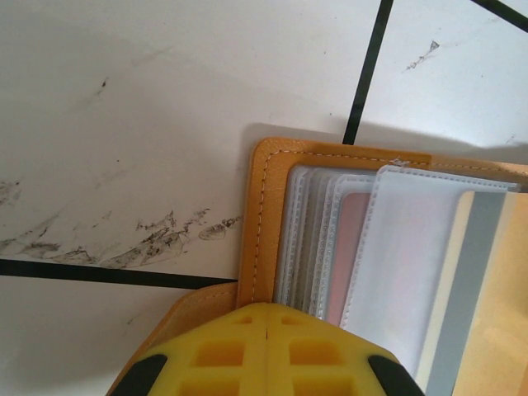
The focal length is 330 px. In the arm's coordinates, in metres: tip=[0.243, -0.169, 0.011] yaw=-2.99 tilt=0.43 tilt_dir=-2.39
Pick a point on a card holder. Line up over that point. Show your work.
Card holder: pixel (262, 223)
Spot straight below the gripper: (261, 310)
Gap right in the image ≈ -0.001 m
Gap up in the image ≈ 0.028 m
Image right, in the arm's axes = (cos(yaw), sin(yaw)) = (cos(-2.99), sin(-2.99)) = (-0.989, -0.151)
Image up, in the arm's axes = (-sin(yaw), cos(yaw)) = (0.151, -0.989)
Move = gap right · image right + gap up · image up = -0.001 · (-0.989, -0.151) + 0.028 · (0.151, -0.989) = (0.005, -0.028) m
Target = tip + move = (0.243, -0.169) + (0.005, -0.028) = (0.248, -0.197) m
Distance to move = √(0.005² + (-0.028)²) = 0.028 m
Lined up before moving (within 0.02 m)? 0.028 ≥ 0.02, so no
